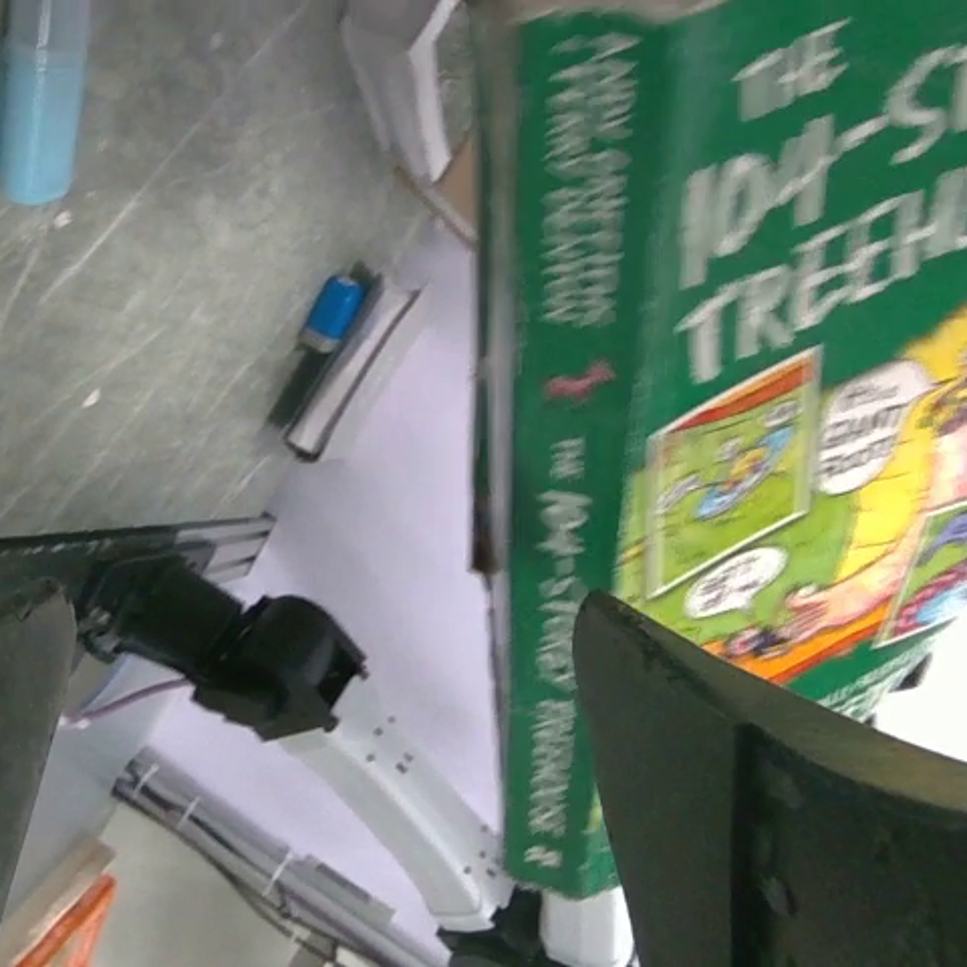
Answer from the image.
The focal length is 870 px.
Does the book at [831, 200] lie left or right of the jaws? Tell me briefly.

My answer: right.

